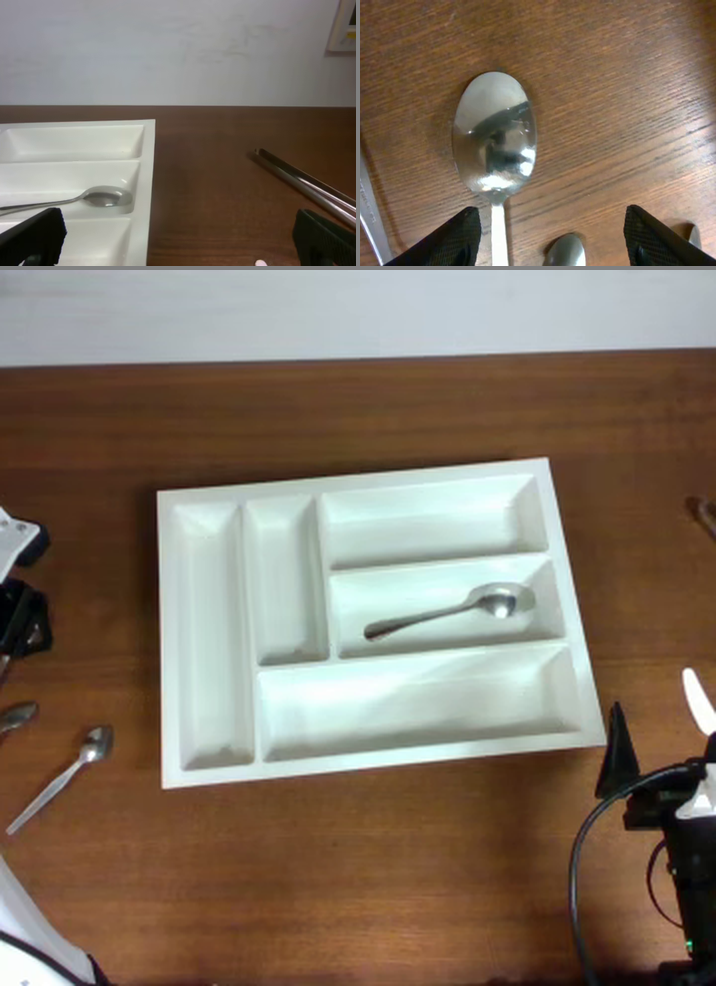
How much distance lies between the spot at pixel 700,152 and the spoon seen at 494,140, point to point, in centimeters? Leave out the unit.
13
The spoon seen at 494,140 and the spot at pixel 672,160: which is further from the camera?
spot at pixel 672,160
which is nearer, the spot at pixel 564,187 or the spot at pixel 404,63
spot at pixel 404,63
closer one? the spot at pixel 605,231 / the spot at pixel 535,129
spot at pixel 535,129
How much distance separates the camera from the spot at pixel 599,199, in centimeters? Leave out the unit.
15
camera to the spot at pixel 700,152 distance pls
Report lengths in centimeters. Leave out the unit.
15
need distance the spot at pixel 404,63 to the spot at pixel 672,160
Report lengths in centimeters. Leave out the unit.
16
